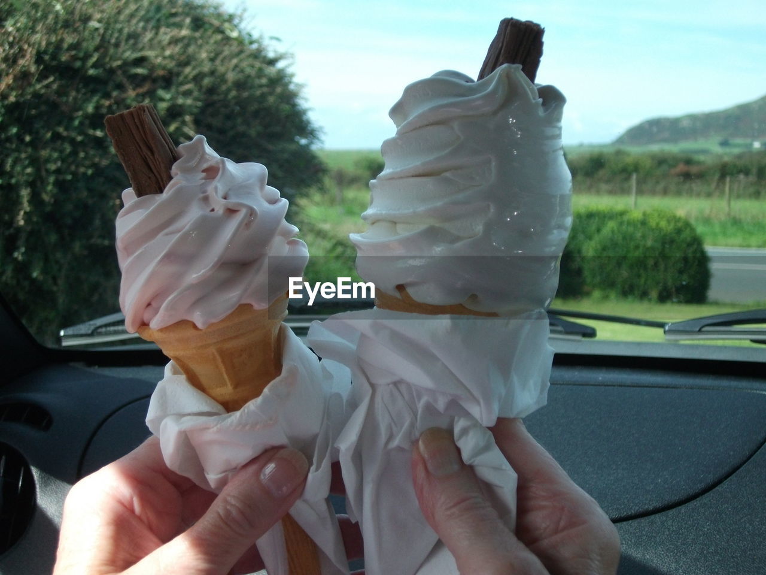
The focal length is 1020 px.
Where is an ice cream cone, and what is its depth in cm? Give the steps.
Location: (227, 353)
Opposite edges: (145, 339), (279, 350)
Apparent span = √((279 - 145)² + (350 - 339)²) = 134 px
Physical span ≈ 5.4 cm
Depth = focal length × physical span / apparent span = 1020 × 5.4 / 134 = 41.1 cm
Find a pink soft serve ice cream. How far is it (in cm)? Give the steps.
Location: (204, 243)
Opposite edges: (119, 297), (280, 197)
Apparent span = √((280 - 119)² + (297 - 197)²) = 190 px
Physical span ≈ 7.4 cm
Depth = focal length × physical span / apparent span = 1020 × 7.4 / 190 = 39.7 cm
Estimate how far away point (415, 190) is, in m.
0.399
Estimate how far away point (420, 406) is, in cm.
39.9
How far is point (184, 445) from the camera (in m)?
0.407
